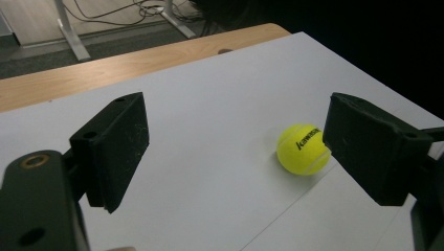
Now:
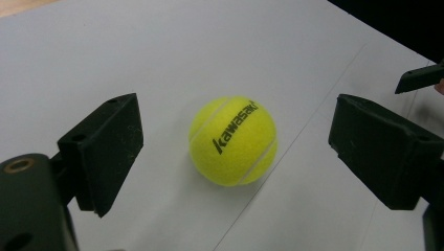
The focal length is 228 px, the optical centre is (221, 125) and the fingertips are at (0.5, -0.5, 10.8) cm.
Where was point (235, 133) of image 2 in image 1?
[309, 140]
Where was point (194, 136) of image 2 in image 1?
[283, 141]
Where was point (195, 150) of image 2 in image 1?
[283, 148]
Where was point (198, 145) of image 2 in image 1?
[286, 145]
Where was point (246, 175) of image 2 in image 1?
[312, 165]
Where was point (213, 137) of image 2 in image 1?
[296, 141]
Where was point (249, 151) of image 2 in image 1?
[316, 150]
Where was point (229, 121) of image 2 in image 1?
[306, 134]
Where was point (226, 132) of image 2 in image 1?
[304, 139]
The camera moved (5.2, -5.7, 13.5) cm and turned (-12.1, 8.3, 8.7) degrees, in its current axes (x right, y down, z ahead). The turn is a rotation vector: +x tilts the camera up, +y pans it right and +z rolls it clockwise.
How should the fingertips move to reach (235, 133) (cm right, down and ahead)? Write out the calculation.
In image 1: (309, 140)
Lens distortion: small
With the camera's turn undone = (309, 140) rotated by (12.1, -8.3, -8.7) degrees = (271, 81)
Parallax in y = 81 - 133 = -52 px
Pixels from centre = 81 - 125 = -44 px
Depth = (focal length × move down - pixels from centre × move ahead) / parallax = (228 × (-5.7) - (-44) × 13.5) / (-52) = (-1299.6 - (-594)) / (-52) = -705.6 / (-52) = 13.6 cm
Right of the camera = (x - centre x) × depth / focal length = (235 - 221) × 13.6 / 228 = 0.8 cm
Down from the camera = (y - centre y) × depth / focal length = (133 - 125) × 13.6 / 228 = 0.5 cm
From the fingertips = (right, down, depth) - fingertips = (0.8, 0.5, 13.6) - (0.5, -0.5, 10.8) = (0.3, 1.0, 2.8) cm
Between the fingers? no
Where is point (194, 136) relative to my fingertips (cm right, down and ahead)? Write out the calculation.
In image 1: (283, 141)
Lens distortion: small
With the camera's turn undone = (283, 141) rotated by (12.1, -8.3, -8.7) degrees = (247, 86)
Parallax in x = 247 - 194 = 53 px
Pixels from centre = 247 - 221 = 26 px
Depth = (focal length × move right - pixels from centre × move ahead) / parallax = (228 × 5.2 - 26 × 13.5) / 53 = (1185.6 - 351) / 53 = 834.6 / 53 = 15.7 cm
Right of the camera = (x - centre x) × depth / focal length = (194 - 221) × 15.7 / 228 = -1.9 cm
Down from the camera = (y - centre y) × depth / focal length = (136 - 125) × 15.7 / 228 = 0.8 cm
From the fingertips = (right, down, depth) - fingertips = (-1.9, 0.8, 15.7) - (0.5, -0.5, 10.8) = (-2.4, 1.3, 4.9) cm
Between the fingers? no
